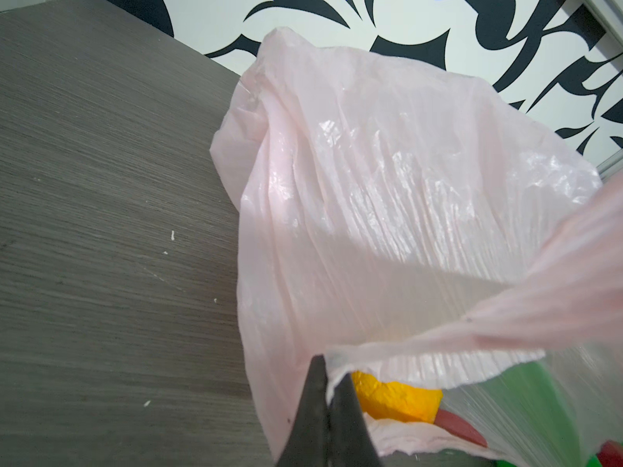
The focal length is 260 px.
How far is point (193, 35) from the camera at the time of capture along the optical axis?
0.46 metres

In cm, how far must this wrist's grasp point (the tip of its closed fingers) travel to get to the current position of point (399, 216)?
7.2

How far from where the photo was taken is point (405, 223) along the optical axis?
4.78 inches

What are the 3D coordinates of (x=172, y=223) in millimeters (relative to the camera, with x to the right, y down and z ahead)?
(-126, -9, 241)

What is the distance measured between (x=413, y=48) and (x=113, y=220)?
56.5 cm

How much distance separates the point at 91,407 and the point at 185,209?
0.509 ft

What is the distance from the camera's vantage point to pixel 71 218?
0.20 metres

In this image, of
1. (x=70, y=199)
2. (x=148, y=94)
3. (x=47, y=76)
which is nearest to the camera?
(x=70, y=199)

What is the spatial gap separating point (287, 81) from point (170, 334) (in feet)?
0.57

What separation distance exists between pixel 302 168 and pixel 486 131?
101mm

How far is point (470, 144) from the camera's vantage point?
133 millimetres

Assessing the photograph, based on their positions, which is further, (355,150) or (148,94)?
(148,94)

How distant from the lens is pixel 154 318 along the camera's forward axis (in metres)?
0.19

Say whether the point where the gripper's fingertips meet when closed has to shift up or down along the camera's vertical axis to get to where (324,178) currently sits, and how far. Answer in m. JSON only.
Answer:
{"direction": "up", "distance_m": 0.072}

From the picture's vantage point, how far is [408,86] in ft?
0.44

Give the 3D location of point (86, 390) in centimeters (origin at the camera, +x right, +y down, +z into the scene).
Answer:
(-12.7, 8.3, 15.4)

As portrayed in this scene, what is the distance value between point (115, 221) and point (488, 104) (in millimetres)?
275

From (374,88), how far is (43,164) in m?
0.26

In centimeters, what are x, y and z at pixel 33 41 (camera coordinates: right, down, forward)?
(-30.5, -19.8, 29.2)

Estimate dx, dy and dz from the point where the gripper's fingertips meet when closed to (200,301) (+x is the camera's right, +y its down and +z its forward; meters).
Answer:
(-0.092, 0.002, 0.116)

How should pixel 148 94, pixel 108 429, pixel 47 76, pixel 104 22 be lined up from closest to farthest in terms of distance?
1. pixel 108 429
2. pixel 47 76
3. pixel 148 94
4. pixel 104 22

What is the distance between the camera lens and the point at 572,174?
12.4cm

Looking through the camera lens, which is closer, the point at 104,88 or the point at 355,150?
the point at 355,150

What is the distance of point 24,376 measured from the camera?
5.78 inches

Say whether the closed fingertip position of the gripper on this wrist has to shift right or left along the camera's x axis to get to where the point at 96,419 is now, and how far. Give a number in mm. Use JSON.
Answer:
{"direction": "left", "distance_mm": 121}

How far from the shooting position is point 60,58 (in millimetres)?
297
